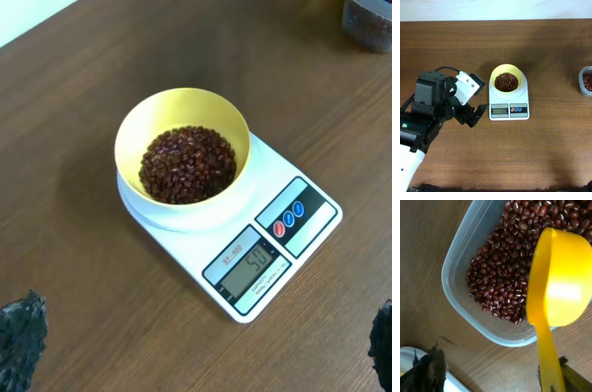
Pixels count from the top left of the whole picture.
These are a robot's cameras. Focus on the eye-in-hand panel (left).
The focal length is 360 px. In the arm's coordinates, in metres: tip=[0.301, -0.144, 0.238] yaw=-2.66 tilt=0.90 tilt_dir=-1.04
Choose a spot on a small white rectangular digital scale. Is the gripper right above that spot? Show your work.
Small white rectangular digital scale: at (270, 163)
Where the gripper would land: (228, 351)
Error right in the image: about 0.046 m
Error up in the image: about 0.179 m
Image right, in the arm's axes = (cos(yaw), sin(yaw)) = (cos(-2.66), sin(-2.66)) = (-0.886, -0.463)
Image up, in the arm's axes = (-sin(yaw), cos(yaw)) = (0.463, -0.886)
Move = error right * image right + error up * image up = 0.046 * (-0.886, -0.463) + 0.179 * (0.463, -0.886) = (0.042, -0.180) m
Goal = tip + move = (0.301, -0.144) + (0.042, -0.180) = (0.343, -0.324) m
Distance to move = sqrt(0.042^2 + (-0.180)^2) = 0.185 m
Lined up (within 0.02 m)? 0.185 >= 0.02, so no
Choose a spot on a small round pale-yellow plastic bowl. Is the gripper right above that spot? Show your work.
Small round pale-yellow plastic bowl: at (129, 142)
Where the gripper would land: (228, 351)
Error right in the image: about -0.088 m
Error up in the image: about 0.175 m
Image right, in the arm's axes = (cos(yaw), sin(yaw)) = (cos(-2.66), sin(-2.66)) = (-0.886, -0.463)
Image up, in the arm's axes = (-sin(yaw), cos(yaw)) = (0.463, -0.886)
Move = error right * image right + error up * image up = -0.088 * (-0.886, -0.463) + 0.175 * (0.463, -0.886) = (0.159, -0.114) m
Goal = tip + move = (0.301, -0.144) + (0.159, -0.114) = (0.460, -0.258) m
Distance to move = sqrt(0.159^2 + (-0.114)^2) = 0.196 m
Lined up (within 0.02 m)? 0.196 >= 0.02, so no
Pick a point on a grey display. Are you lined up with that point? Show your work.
Grey display: at (246, 267)
Where the gripper would land: (228, 351)
Error right in the image: about 0.018 m
Error up in the image: about 0.072 m
Image right, in the arm's axes = (cos(yaw), sin(yaw)) = (cos(-2.66), sin(-2.66)) = (-0.886, -0.463)
Image up, in the arm's axes = (-sin(yaw), cos(yaw)) = (0.463, -0.886)
Move = error right * image right + error up * image up = 0.018 * (-0.886, -0.463) + 0.072 * (0.463, -0.886) = (0.017, -0.072) m
Goal = tip + move = (0.301, -0.144) + (0.017, -0.072) = (0.318, -0.216) m
Distance to move = sqrt(0.017^2 + (-0.072)^2) = 0.074 m
Lined up (within 0.02 m)? 0.074 >= 0.02, so no
